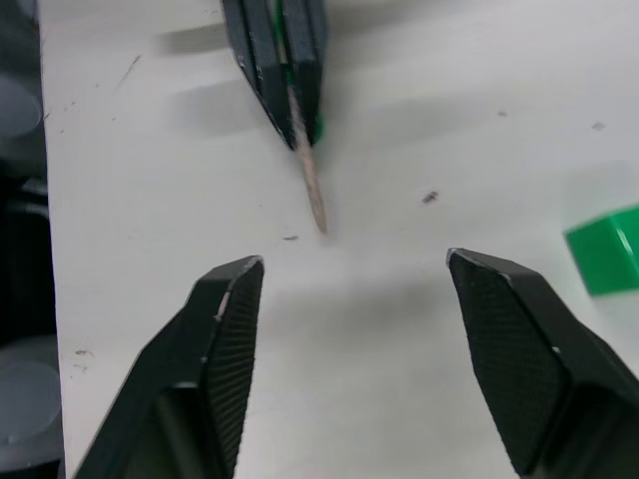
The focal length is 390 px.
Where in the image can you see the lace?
(307,180)

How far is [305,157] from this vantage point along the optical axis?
0.517 feet

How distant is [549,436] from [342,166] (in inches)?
5.02

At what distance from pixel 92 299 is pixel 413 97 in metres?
0.17

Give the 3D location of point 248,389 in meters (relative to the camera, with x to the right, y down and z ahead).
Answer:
(-0.015, 0.032, 0.082)

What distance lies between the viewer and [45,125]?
183mm

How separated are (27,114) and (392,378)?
399 mm

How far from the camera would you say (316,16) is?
145 mm

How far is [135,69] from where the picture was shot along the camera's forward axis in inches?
7.33

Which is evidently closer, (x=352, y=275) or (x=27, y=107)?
(x=352, y=275)

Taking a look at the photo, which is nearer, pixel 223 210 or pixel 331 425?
pixel 331 425

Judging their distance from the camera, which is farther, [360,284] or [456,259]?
[360,284]

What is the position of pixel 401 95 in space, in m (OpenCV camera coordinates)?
(0.037, -0.064, 0.177)

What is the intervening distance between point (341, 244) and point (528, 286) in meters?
0.10

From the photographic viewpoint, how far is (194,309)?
69mm

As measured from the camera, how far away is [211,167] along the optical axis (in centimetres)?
17.2

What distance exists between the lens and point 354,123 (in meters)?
0.17

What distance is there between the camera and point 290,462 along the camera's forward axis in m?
0.12
